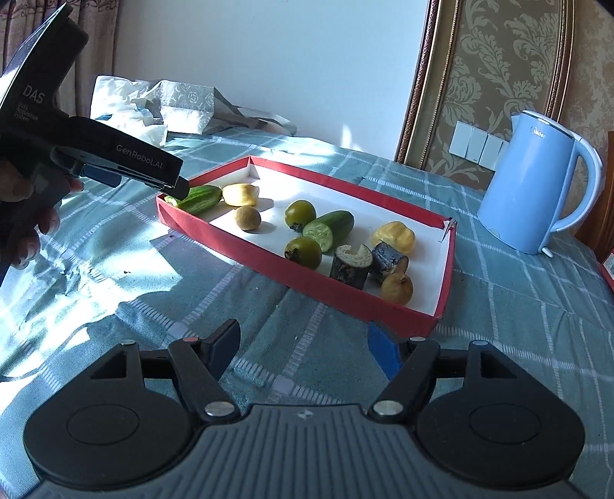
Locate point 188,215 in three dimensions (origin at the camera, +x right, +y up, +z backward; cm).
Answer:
(-11.7, 4.1, -27.1)

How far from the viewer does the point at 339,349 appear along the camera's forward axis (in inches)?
8.30

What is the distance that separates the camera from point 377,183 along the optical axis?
0.49 m

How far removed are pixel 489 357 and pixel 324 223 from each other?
227 millimetres

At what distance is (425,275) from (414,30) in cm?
64.9

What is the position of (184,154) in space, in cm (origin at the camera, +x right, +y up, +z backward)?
(-23.4, 19.9, -50.2)

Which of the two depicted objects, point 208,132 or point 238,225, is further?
point 208,132

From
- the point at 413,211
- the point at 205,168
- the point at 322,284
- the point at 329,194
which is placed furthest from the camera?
the point at 205,168

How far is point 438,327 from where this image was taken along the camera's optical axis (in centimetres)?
23.7

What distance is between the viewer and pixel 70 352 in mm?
156

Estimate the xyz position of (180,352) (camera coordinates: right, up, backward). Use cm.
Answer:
(-3.9, -3.0, -8.0)

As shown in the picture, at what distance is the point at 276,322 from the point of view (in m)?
0.22

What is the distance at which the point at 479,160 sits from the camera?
60.8cm

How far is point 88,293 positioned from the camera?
0.672ft

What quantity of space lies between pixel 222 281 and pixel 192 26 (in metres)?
0.99

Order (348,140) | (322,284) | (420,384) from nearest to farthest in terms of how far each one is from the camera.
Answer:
(420,384) < (322,284) < (348,140)

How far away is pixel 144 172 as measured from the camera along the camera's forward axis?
15.7 cm

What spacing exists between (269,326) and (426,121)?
0.64 meters

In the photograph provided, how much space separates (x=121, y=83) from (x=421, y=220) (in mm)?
729

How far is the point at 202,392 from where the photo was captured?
2.42 inches

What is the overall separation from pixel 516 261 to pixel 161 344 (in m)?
0.47

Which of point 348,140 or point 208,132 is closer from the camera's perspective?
point 208,132

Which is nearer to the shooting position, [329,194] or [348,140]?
[329,194]
